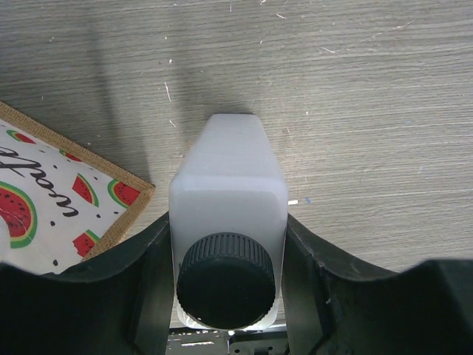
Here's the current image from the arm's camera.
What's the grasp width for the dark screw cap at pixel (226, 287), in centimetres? 3.3 centimetres.
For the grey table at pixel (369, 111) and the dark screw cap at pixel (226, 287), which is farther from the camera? The grey table.
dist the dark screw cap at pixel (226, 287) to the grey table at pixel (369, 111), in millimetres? 227 millimetres.
